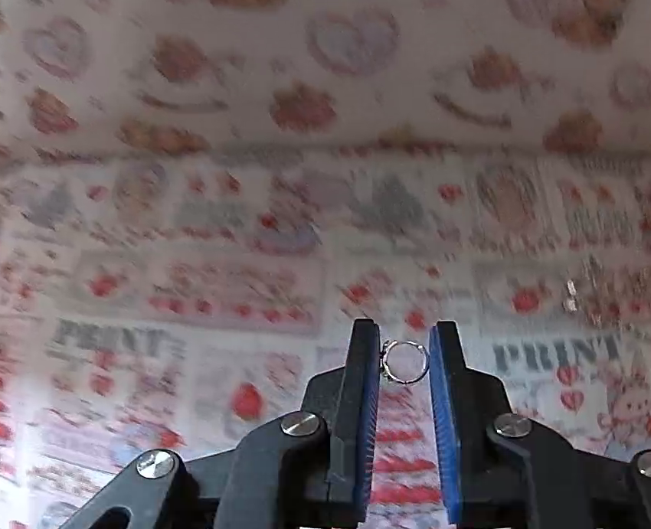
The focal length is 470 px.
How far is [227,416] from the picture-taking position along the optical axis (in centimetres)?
15.6

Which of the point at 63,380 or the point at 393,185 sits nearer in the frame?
the point at 63,380

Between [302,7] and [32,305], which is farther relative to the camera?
[32,305]

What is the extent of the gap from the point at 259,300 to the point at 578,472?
13.5cm

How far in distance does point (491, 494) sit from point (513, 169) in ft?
0.57

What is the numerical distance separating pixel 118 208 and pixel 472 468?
7.62 inches

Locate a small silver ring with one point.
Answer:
[403, 362]

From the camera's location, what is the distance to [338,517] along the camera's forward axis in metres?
0.07

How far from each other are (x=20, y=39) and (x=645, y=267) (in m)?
0.30

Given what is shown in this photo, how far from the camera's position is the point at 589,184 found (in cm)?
19.6

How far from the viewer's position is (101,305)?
0.18 m

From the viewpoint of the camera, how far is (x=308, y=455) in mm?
77

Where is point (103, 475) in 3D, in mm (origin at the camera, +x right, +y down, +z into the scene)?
(-82, 77, 145)

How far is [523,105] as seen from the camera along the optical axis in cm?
18.5

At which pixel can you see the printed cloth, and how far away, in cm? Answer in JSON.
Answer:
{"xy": [171, 391], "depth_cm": 16.1}

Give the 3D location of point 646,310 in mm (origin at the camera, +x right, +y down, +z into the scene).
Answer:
(131, 23, 162)

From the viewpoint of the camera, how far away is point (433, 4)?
0.15m

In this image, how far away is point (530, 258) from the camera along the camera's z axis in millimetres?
181
